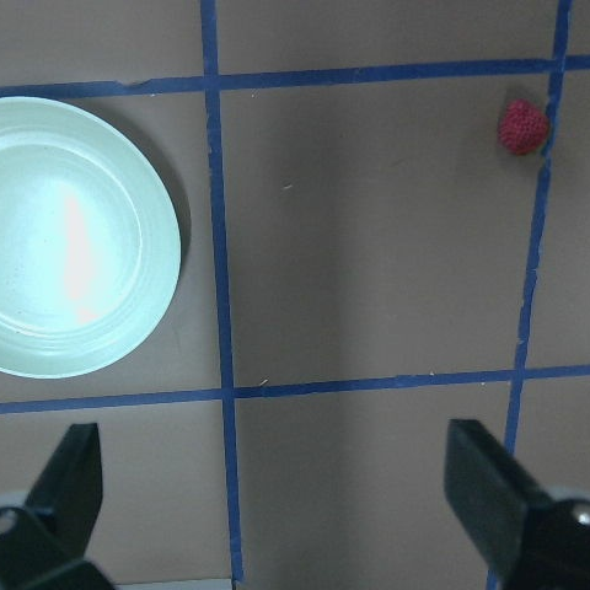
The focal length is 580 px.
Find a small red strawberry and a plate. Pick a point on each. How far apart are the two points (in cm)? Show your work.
Small red strawberry: at (523, 132), depth ≈ 38.5 cm
Plate: at (33, 224), depth ≈ 41.5 cm
Difference across the image ≈ 34.3 cm
Depth difference = 41.5 - 38.5 = 3.0 cm
Straight-line distance = sqrt(difference across the image^2 + depth difference^2) = sqrt(34.3^2 + 3.0^2) = 34.4 cm
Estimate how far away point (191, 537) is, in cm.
51.5
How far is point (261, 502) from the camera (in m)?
0.505
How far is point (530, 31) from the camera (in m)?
0.390
